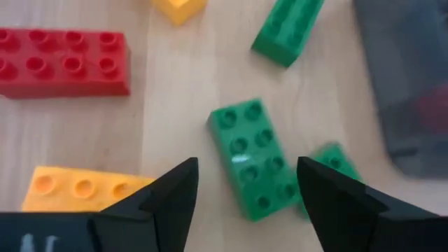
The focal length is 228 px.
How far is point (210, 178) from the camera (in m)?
0.134
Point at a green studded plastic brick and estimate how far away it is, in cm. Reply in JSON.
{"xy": [252, 157], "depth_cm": 12.3}
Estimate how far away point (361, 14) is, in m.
0.190
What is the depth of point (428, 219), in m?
0.044
